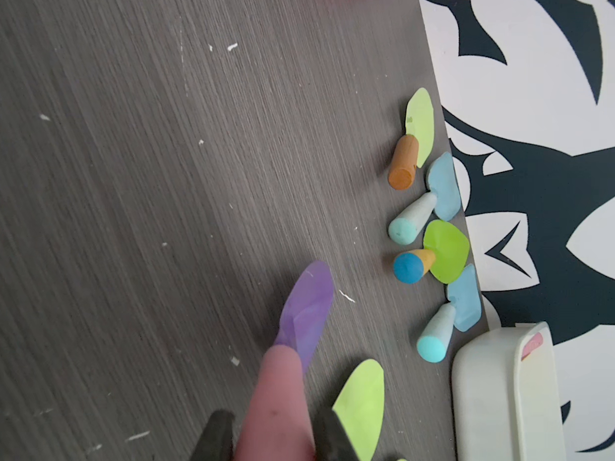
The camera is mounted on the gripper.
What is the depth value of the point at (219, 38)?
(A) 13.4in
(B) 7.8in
(B)
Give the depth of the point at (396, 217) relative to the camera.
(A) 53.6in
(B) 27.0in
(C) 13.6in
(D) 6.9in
(C)
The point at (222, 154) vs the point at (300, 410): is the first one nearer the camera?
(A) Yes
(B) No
(B)
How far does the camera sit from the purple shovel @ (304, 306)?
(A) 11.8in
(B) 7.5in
(B)
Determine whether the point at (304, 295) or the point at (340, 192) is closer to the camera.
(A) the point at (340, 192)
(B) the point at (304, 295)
(B)
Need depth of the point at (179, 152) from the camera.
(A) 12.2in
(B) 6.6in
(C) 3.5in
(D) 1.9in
(B)
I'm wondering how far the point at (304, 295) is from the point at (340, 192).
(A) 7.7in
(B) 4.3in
(B)
